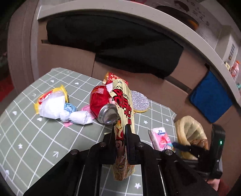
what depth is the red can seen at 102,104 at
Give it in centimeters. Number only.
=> 22.2
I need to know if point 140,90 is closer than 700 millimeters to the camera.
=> Yep.
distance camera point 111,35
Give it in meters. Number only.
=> 0.258
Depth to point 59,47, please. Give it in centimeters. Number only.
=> 33.9
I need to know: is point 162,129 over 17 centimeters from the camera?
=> Yep.
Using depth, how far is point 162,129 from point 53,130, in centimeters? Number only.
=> 29.9
